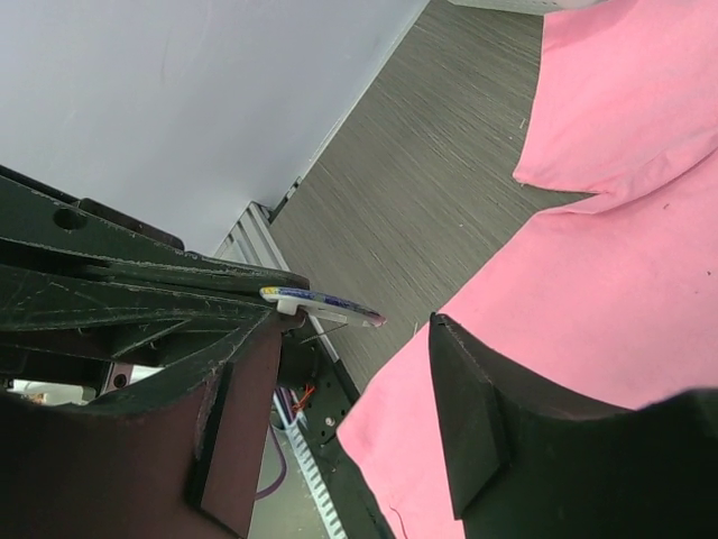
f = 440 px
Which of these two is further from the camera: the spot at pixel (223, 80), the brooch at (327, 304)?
The spot at pixel (223, 80), it's more distant.
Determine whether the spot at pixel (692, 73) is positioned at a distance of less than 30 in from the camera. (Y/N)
Y
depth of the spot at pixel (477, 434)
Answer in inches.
Its depth is about 3.4 in.
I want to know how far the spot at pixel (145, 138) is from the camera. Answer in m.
That's 0.596 m.
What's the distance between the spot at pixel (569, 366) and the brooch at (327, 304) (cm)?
29.5 cm or so.
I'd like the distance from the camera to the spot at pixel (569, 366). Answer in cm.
The depth is 36.3 cm.
